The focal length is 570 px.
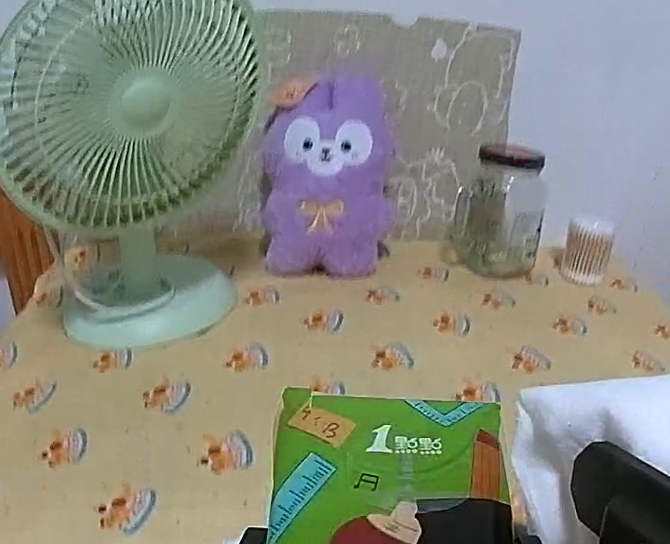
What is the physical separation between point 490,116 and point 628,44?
0.214 meters

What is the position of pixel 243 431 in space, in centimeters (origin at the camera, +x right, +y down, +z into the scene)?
(-6.3, 10.5, 37.1)

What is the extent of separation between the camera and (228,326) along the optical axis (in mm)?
507

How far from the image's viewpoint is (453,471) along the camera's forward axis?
0.358ft

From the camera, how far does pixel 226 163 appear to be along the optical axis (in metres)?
0.454

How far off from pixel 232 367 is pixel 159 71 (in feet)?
0.761

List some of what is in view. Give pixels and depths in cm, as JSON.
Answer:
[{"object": "green tissue pack", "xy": [392, 537], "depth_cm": 9.7}]

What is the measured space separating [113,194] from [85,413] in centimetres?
15.9

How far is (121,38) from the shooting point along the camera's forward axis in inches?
13.65

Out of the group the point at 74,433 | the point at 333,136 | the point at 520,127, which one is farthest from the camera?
the point at 520,127

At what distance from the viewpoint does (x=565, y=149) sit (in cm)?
68.0

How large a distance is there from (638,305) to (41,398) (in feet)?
1.963

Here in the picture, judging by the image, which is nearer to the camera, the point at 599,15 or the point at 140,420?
the point at 140,420

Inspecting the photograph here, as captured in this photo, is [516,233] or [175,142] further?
[516,233]

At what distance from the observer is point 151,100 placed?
1.188ft

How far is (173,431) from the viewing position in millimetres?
370

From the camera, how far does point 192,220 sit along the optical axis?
68.6cm

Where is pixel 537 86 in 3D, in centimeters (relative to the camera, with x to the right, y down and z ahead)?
(23.8, -23.8, 64.8)
